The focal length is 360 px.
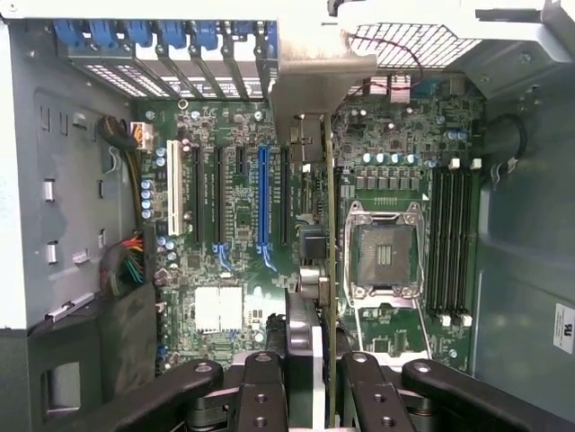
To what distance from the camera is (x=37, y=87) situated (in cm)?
20.3

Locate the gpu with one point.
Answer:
[330,226]

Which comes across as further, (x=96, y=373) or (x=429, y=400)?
(x=96, y=373)

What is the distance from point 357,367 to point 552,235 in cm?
21.7

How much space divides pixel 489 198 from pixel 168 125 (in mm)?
303

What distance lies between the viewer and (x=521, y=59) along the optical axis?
21.9 cm

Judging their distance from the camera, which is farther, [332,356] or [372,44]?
[372,44]

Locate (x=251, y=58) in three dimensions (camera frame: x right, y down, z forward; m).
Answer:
(-0.022, -0.102, 0.222)

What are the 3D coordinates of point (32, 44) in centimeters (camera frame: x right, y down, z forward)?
(-14.5, -10.0, 19.9)

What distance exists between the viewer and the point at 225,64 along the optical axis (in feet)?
0.76

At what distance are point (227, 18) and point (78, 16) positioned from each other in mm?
75

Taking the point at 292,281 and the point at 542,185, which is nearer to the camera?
the point at 542,185

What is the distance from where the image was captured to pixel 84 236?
253 millimetres

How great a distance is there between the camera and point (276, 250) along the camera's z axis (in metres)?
0.34

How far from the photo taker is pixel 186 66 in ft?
0.78

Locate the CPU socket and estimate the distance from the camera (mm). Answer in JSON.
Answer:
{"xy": [386, 247], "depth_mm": 338}

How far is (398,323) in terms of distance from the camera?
1.135 feet

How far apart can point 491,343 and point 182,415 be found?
0.31 meters

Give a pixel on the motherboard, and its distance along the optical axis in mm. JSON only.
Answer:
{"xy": [395, 126], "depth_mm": 330}

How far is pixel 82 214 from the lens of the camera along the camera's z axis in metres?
0.25
